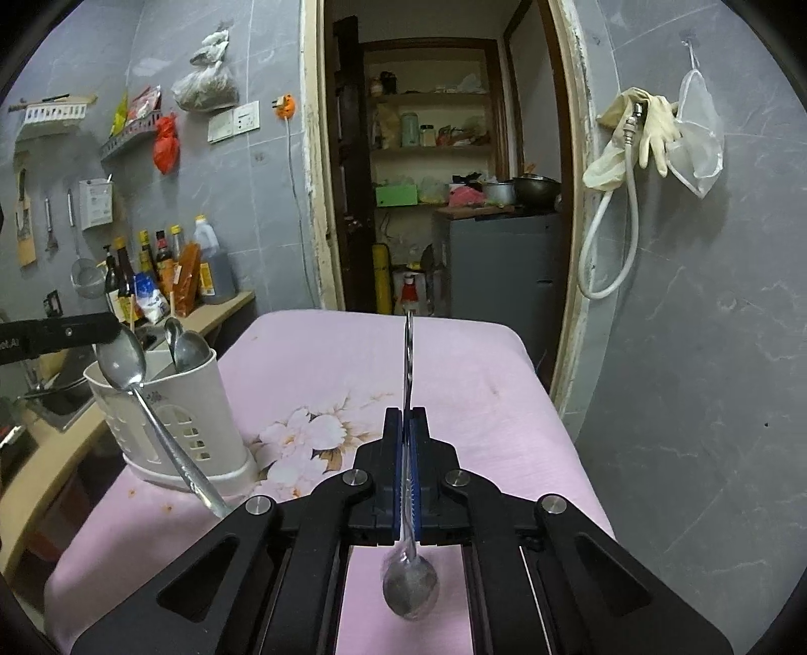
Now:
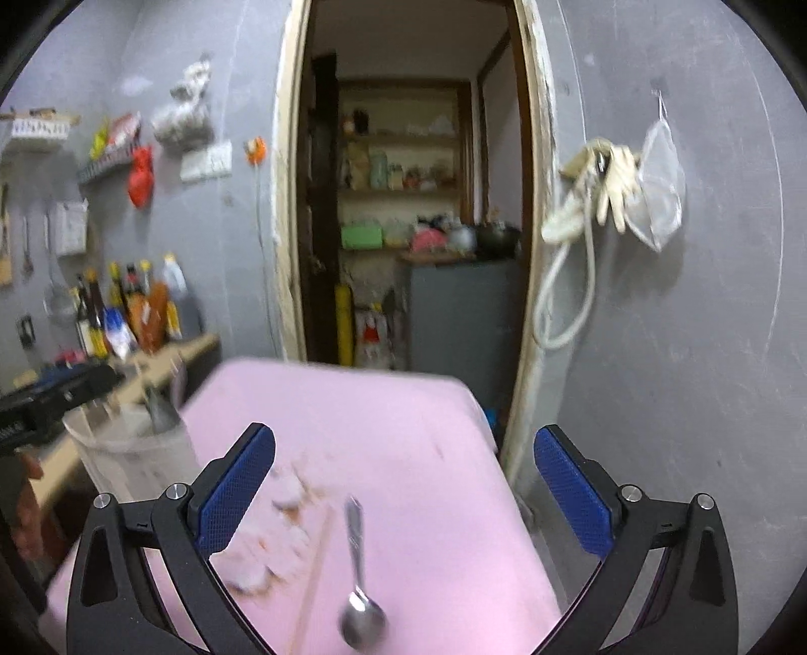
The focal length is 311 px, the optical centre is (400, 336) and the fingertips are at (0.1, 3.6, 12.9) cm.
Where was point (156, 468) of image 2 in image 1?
[176, 405]
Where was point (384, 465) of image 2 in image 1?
[433, 406]
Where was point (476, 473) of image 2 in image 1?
[533, 412]
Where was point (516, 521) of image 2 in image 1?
[576, 463]
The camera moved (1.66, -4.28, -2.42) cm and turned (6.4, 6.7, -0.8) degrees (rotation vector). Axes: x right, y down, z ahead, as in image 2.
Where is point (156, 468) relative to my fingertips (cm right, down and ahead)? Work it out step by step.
Same point in image 1: (176, 405)
Lens distortion: too large to triangulate
Depth ≈ 19.1 cm
Right of the camera ≈ -21.5 cm
Down from the camera ≈ 11.6 cm
From the fingertips = (right, down, depth) − fingertips = (-21.5, 11.6, 19.1) − (0.1, 3.6, 12.9) = (-21.6, 8.0, 6.2) cm
Would the fingertips close on that exact spot? no
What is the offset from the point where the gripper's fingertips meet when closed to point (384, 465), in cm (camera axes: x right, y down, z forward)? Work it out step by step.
Same point in image 1: (433, 406)
Lens distortion: too large to triangulate
Depth ≈ 35.3 cm
Right of the camera ≈ -2.0 cm
Down from the camera ≈ 15.7 cm
From the fingertips = (right, down, depth) − fingertips = (-2.0, 15.7, 35.3) − (0.1, 3.6, 12.9) = (-2.1, 12.1, 22.4) cm
Would the fingertips close on that exact spot? no
